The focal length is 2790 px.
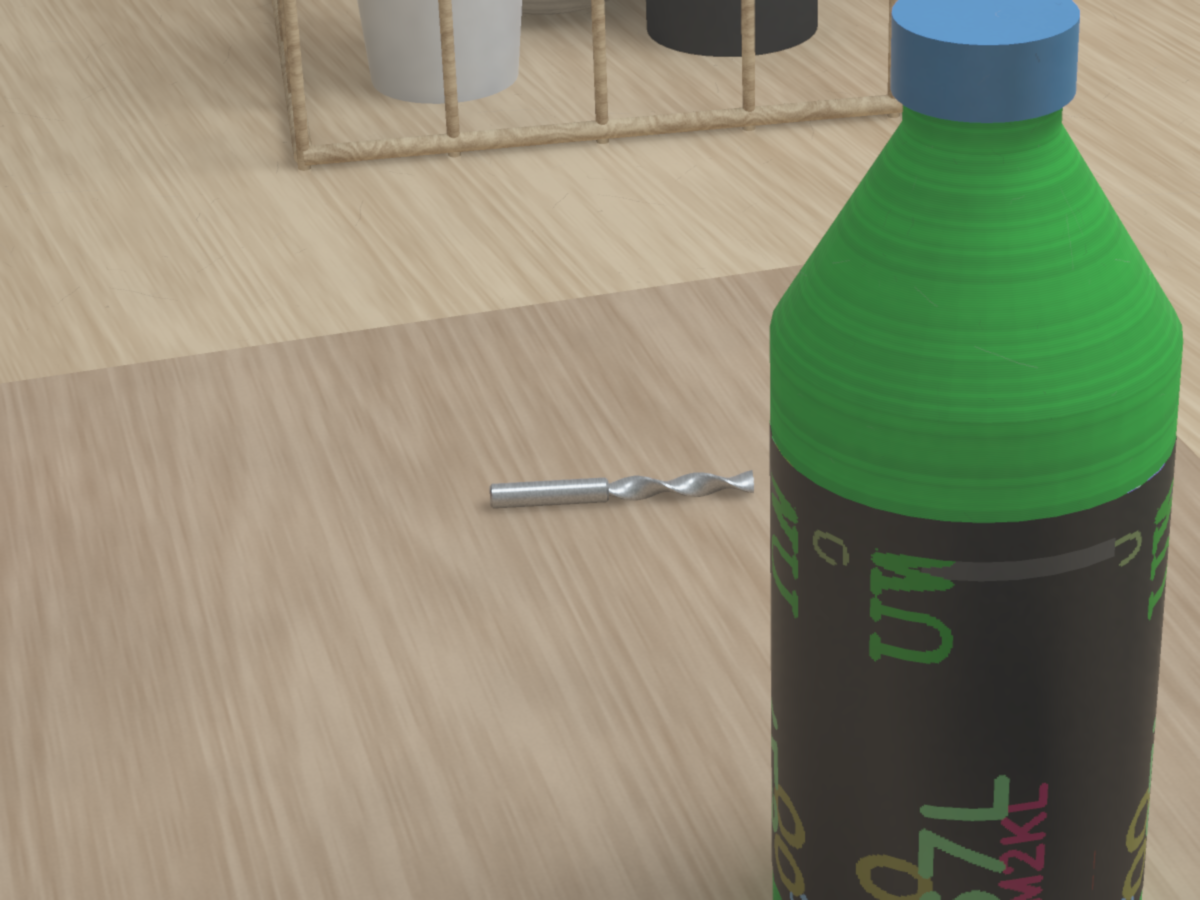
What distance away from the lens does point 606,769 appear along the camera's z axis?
585 mm

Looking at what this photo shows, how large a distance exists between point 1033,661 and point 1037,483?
0.034m

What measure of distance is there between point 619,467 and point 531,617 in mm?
72

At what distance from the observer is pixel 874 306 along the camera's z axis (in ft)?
1.480

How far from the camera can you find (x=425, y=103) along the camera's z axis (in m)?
0.921

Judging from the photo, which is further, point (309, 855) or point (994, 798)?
point (309, 855)

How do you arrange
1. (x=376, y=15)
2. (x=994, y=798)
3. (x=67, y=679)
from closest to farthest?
(x=994, y=798) → (x=67, y=679) → (x=376, y=15)

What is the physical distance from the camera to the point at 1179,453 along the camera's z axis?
696mm

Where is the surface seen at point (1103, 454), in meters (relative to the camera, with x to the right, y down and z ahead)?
(0.082, 0.001, 0.452)

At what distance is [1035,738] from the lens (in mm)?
474

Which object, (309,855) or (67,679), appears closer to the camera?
(309,855)

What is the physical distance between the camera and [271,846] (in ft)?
1.856

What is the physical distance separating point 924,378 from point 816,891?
4.33 inches

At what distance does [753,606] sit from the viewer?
2.099ft

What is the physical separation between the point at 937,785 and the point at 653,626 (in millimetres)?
163

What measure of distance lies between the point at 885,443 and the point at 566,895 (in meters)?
0.142

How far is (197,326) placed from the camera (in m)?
0.779

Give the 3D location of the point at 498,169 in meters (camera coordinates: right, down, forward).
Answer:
(-0.032, -0.088, 0.871)

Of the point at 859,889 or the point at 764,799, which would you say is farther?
the point at 764,799

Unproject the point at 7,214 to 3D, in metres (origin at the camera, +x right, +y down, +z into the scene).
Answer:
(-0.181, -0.072, 0.853)

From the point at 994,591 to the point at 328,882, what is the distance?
16.5 centimetres

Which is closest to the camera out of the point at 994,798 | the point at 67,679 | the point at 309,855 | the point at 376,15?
the point at 994,798

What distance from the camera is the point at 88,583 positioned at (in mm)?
659
